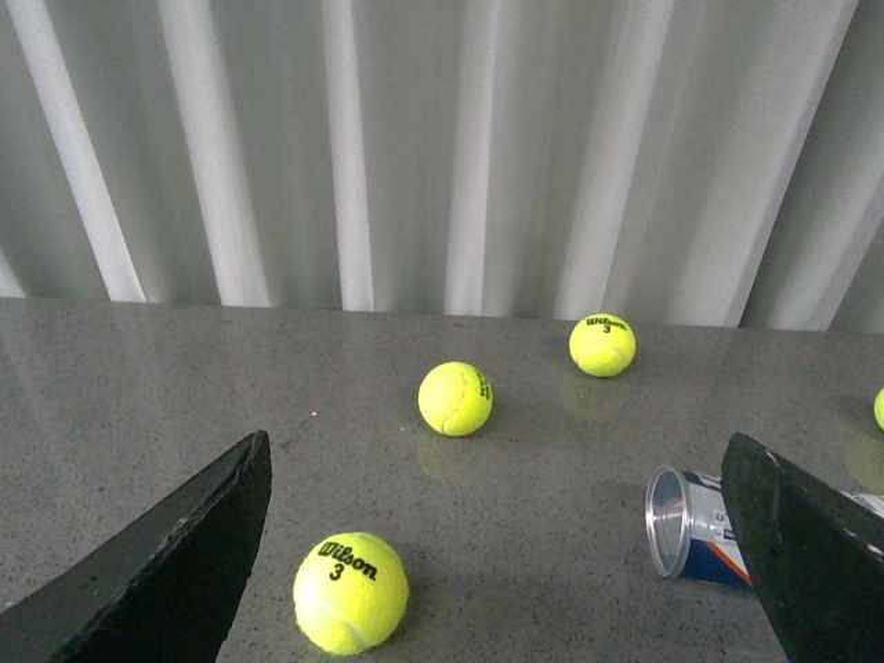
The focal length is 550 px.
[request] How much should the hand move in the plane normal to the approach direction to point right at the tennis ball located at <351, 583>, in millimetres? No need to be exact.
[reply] left by 59 and down by 205
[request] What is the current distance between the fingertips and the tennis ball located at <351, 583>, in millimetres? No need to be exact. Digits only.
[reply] 246
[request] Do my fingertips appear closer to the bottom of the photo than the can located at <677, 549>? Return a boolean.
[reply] False
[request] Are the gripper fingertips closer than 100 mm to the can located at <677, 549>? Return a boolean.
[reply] False
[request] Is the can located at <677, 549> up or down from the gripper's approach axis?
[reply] down
